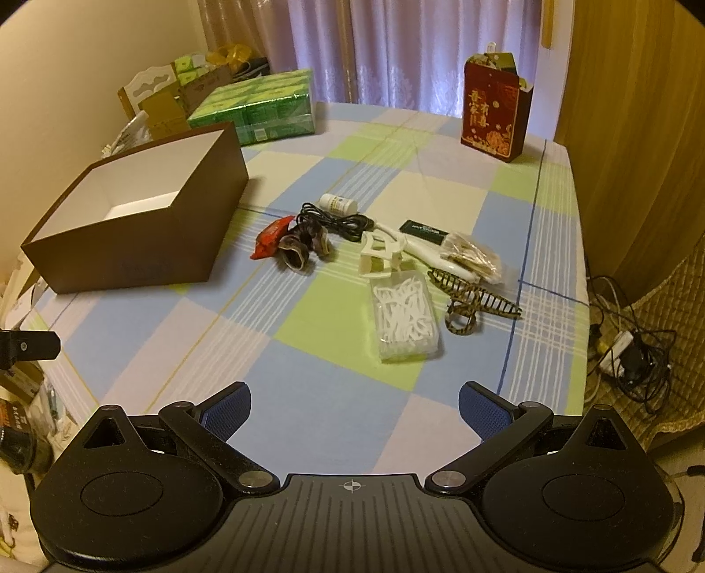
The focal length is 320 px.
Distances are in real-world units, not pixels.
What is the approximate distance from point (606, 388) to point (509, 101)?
0.601m

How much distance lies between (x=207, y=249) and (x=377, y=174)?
28.4cm

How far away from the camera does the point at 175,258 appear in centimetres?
35.6

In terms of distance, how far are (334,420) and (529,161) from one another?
0.555 metres

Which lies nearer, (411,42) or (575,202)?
(575,202)

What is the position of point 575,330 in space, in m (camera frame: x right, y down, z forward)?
(0.243, 0.027, 0.296)

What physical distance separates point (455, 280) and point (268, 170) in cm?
38.7

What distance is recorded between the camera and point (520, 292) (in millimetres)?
335

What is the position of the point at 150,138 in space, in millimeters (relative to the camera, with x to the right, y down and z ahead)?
(-824, -688, 1050)

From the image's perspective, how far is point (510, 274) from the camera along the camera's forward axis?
13.79 inches

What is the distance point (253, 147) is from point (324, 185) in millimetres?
243

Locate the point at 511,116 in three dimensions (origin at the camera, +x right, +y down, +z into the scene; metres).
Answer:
(0.262, -0.307, 0.426)

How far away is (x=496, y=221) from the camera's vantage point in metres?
0.408

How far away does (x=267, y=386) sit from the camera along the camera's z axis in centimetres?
29.4

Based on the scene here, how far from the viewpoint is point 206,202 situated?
1.221 feet

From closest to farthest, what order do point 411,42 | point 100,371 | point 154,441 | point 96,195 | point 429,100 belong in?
1. point 154,441
2. point 100,371
3. point 96,195
4. point 411,42
5. point 429,100

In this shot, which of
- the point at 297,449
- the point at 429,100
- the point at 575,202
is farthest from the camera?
the point at 429,100

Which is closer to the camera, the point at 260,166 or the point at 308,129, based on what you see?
the point at 260,166

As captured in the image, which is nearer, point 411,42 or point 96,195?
point 96,195

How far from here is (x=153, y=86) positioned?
1.152 metres

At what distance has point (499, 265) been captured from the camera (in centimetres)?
32.6

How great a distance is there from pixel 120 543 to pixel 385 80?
174.0cm

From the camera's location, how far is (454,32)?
101.4 centimetres
